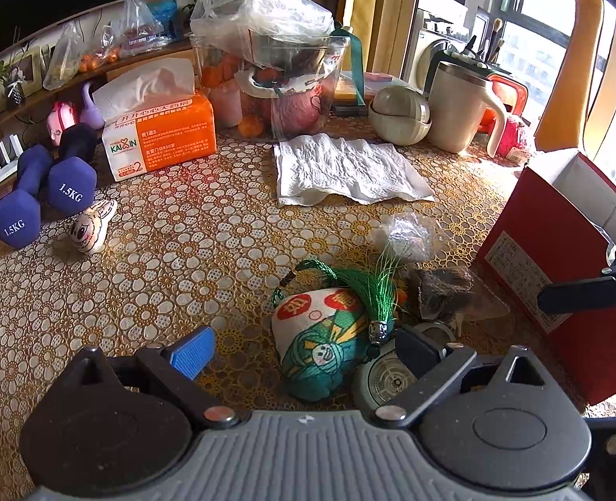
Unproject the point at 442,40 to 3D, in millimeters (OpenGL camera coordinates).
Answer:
(873, 1367, -1390)

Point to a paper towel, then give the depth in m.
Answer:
(347, 169), 0.325 m

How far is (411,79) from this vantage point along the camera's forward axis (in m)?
1.498

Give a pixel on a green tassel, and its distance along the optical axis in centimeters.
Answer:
[370, 286], 16.6 centimeters

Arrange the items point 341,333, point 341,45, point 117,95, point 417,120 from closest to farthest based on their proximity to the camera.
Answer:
point 341,333 < point 117,95 < point 341,45 < point 417,120

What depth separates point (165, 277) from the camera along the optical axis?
20.8cm

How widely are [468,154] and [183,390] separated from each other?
49.9 centimetres

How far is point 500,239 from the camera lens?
21.6 centimetres

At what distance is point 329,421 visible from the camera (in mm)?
56

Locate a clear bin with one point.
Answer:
(269, 76)

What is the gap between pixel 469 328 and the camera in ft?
0.649

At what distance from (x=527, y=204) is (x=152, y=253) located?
0.310 meters

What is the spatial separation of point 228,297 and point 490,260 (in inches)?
8.99

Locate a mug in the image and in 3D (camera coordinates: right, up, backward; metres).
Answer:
[457, 111], at (0.216, 0.203, -0.350)

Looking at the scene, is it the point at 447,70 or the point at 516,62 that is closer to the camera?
the point at 447,70

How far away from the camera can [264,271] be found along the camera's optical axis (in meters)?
0.222

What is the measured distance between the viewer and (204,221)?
0.253 m

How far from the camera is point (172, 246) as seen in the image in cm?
23.0

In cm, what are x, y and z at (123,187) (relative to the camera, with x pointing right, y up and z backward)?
(-21.0, 7.3, -28.1)

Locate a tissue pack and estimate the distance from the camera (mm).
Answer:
(160, 134), 271 mm

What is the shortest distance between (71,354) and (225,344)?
4.90 inches

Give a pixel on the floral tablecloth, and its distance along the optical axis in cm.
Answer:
(191, 251), 22.7 cm
